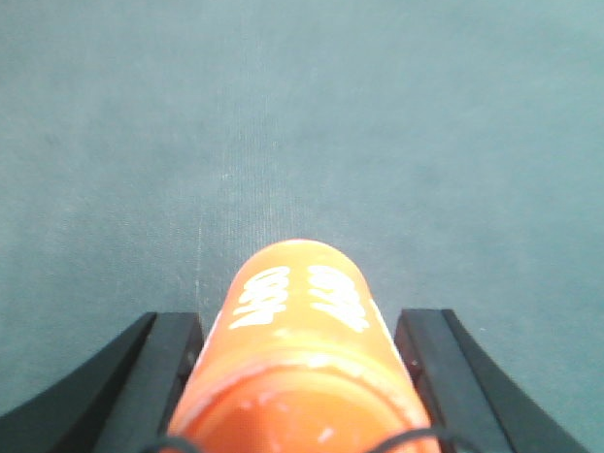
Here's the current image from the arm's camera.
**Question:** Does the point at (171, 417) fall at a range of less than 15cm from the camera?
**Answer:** yes

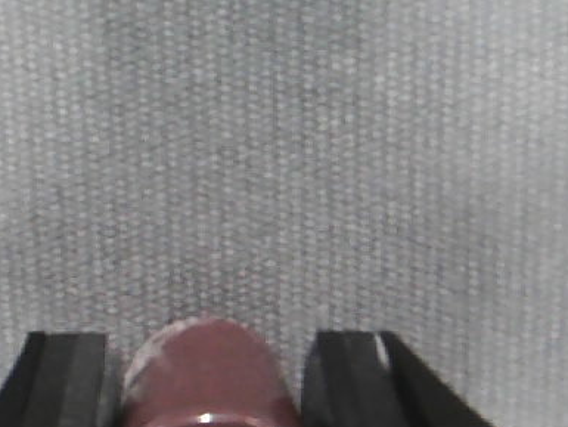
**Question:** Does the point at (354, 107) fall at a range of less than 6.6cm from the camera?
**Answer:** no

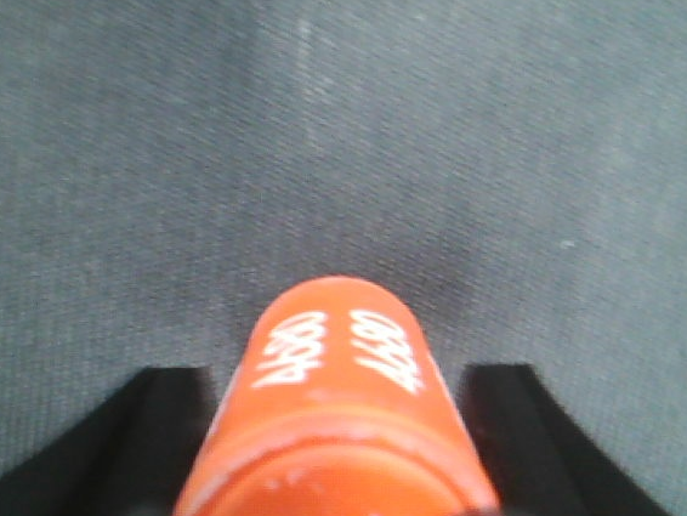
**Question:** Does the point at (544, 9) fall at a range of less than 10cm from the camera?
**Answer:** no

